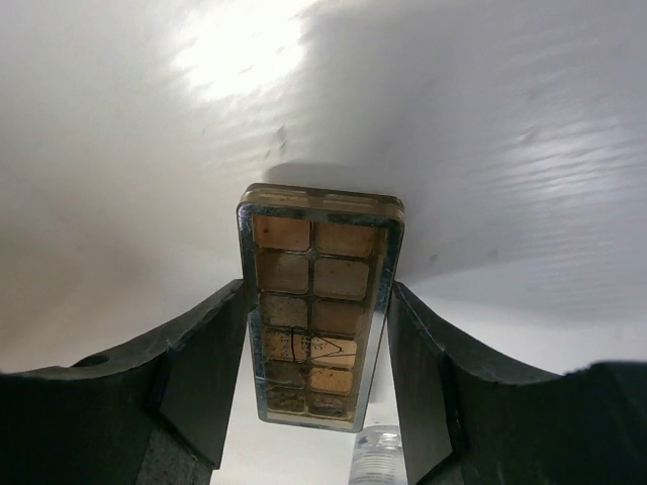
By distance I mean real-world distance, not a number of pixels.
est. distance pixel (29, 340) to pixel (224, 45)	23 cm
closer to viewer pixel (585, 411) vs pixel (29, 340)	Pixel (585, 411)
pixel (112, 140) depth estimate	14 cm
